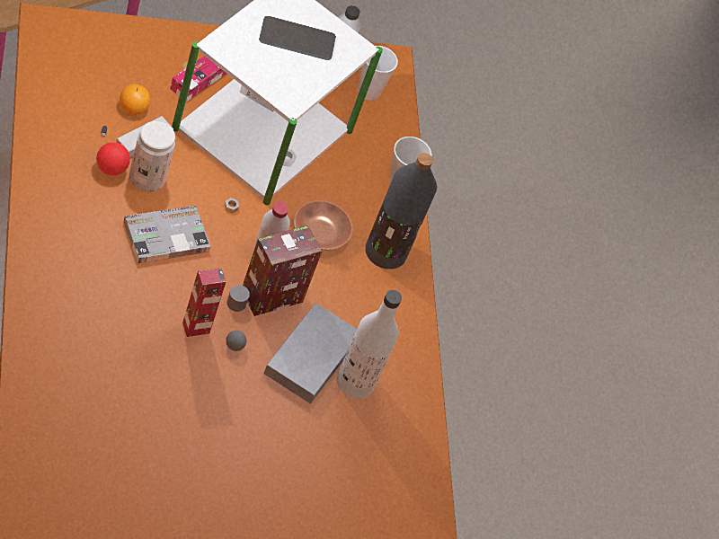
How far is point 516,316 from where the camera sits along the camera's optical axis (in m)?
5.143

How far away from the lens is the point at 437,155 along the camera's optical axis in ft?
17.677

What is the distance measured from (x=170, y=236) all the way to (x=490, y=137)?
1.800m

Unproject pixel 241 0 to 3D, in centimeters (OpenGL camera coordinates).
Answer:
(-33.3, 75.8, -554.2)

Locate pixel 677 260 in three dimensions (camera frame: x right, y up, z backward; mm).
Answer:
(868, 23, -5376)

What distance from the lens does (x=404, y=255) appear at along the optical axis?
3936mm

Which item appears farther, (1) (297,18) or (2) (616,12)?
(2) (616,12)

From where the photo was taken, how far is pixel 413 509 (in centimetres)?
365.9

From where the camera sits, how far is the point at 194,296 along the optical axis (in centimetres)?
366.9

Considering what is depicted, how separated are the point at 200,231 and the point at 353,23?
60.9 cm

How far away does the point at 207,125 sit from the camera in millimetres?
4042

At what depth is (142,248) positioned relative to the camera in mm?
3823

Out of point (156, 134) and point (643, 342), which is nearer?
point (156, 134)

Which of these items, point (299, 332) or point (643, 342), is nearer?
point (299, 332)

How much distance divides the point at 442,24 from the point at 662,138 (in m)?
0.711

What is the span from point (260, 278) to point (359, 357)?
0.827 ft

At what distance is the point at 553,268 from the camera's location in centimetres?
526.2
